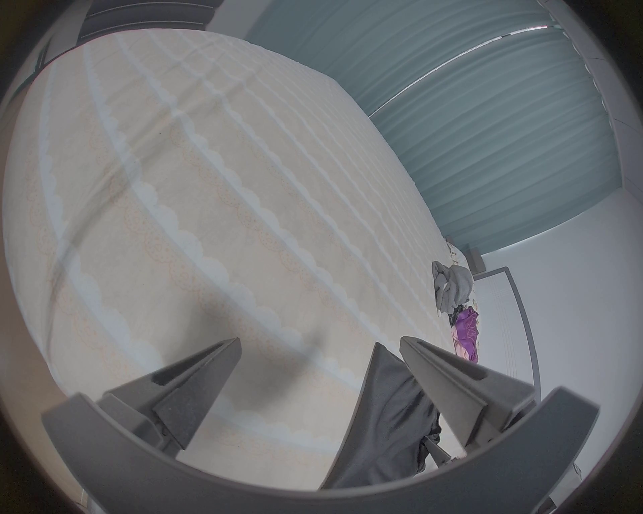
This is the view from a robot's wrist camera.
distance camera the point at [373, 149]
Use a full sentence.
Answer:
The point at [373, 149] has a depth from the camera of 58.6 cm.
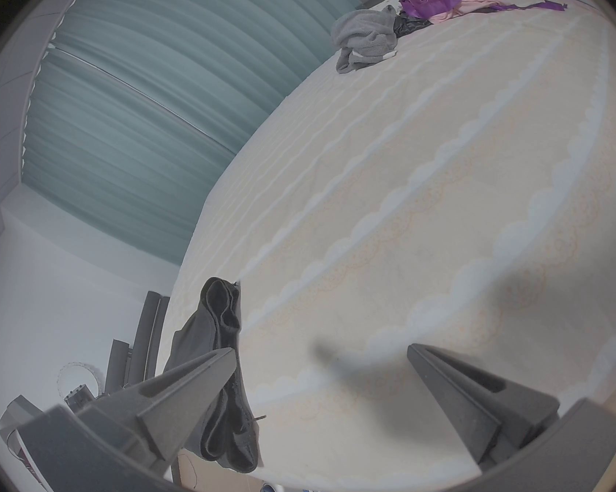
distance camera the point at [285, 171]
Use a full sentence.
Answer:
The point at [285, 171] has a depth from the camera of 30.2 cm.
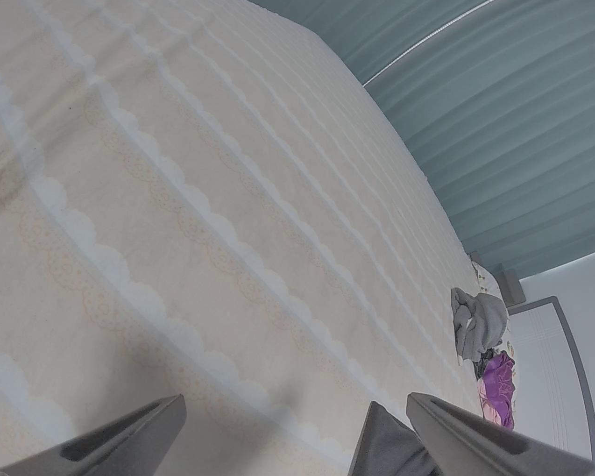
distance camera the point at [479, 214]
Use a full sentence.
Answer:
The point at [479, 214] has a depth from the camera of 136.0 cm.
